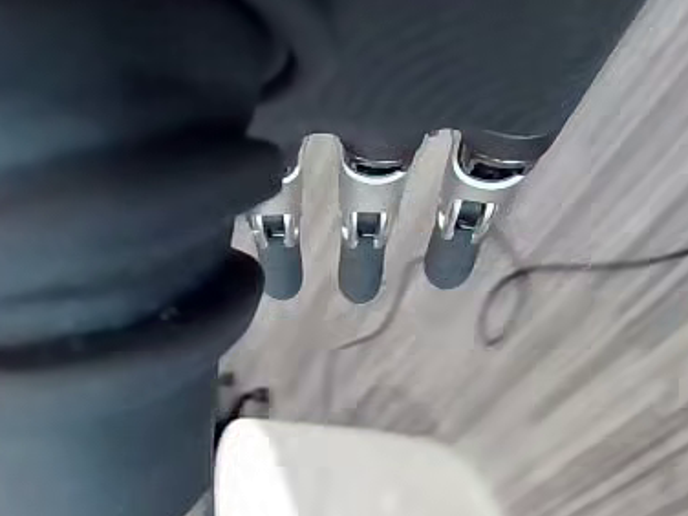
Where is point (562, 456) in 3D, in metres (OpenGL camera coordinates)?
(0.336, -0.304, -0.815)

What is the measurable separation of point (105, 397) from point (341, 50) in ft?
0.140

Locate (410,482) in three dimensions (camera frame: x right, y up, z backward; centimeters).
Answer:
(11.0, -36.7, -86.3)

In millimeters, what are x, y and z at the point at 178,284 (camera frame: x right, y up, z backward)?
(-17, -3, -58)

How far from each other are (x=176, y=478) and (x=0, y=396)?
0.080ft

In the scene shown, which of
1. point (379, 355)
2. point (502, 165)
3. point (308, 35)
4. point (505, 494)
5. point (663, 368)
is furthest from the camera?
point (379, 355)

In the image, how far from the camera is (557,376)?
83.5 centimetres

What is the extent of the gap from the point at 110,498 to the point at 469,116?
2.54 inches

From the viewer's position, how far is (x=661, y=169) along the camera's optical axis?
72.5 cm

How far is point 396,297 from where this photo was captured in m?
1.222

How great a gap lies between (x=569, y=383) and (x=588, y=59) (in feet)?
2.723

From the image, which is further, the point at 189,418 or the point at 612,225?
the point at 612,225

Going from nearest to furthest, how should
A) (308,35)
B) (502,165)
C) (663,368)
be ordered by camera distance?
(308,35) → (502,165) → (663,368)

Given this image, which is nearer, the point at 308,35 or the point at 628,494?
the point at 308,35

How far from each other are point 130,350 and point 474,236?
117 mm

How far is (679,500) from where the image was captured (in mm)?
665

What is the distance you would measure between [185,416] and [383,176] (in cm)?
8.1

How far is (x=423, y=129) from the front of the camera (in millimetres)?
78

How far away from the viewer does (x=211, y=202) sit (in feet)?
0.181

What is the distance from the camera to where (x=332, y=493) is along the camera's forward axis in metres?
0.781

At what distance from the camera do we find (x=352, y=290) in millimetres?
194

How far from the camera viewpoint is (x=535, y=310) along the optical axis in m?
0.880

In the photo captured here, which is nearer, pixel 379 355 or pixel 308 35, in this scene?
pixel 308 35
